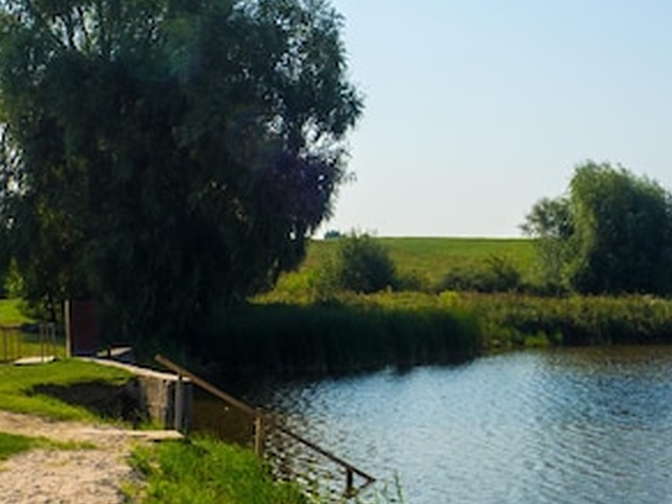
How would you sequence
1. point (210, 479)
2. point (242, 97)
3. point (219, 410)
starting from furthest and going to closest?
point (242, 97)
point (219, 410)
point (210, 479)

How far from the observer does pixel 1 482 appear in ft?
56.3

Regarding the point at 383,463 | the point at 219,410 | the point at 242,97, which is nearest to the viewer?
the point at 383,463

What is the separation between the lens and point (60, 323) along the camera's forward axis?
47139mm

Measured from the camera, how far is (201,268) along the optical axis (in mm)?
44345

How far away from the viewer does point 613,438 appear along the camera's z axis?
2933 cm

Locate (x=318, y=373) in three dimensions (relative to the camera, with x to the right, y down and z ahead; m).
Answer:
(-0.63, 4.52, 46.52)

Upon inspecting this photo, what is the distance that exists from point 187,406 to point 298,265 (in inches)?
847

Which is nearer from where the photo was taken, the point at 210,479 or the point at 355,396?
the point at 210,479

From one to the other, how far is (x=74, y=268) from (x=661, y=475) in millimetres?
27085

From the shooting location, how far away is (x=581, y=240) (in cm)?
7653

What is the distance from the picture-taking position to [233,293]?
44.7 m

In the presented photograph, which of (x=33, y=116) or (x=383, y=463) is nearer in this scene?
(x=383, y=463)

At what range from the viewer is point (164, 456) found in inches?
797

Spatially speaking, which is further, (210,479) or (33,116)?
(33,116)

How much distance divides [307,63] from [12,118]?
9987 millimetres

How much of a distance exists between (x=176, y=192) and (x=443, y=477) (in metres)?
22.3

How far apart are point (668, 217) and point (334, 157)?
121 ft

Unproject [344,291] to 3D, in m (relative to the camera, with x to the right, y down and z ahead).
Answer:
(0.44, 2.05, 65.47)

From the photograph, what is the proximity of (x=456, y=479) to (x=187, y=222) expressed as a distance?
22263 mm

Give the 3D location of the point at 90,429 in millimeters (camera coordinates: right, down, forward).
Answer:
(-4351, 3184, 22858)

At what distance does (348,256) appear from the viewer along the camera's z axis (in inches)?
2718

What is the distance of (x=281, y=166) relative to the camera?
44377 millimetres
